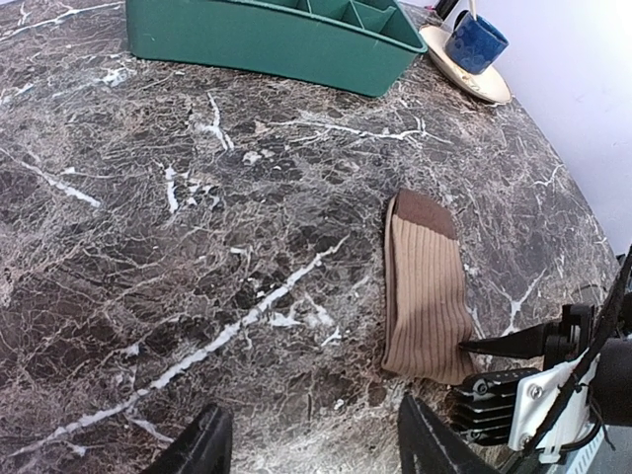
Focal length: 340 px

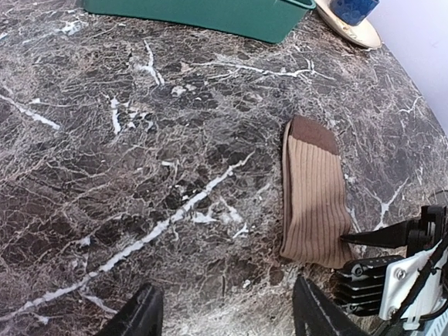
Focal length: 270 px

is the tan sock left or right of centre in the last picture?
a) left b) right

b) right

